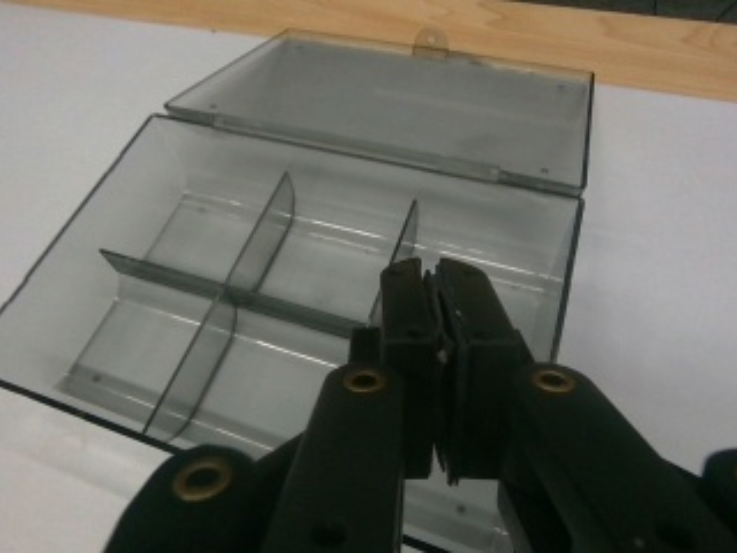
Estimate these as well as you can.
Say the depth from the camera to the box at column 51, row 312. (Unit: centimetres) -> about 19.2 centimetres
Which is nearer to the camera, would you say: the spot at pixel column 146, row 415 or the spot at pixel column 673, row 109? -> the spot at pixel column 146, row 415
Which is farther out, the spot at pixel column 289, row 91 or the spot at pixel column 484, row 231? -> the spot at pixel column 289, row 91
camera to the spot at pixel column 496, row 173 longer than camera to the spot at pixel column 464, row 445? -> yes
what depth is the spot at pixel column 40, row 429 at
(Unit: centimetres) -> about 19.9 centimetres
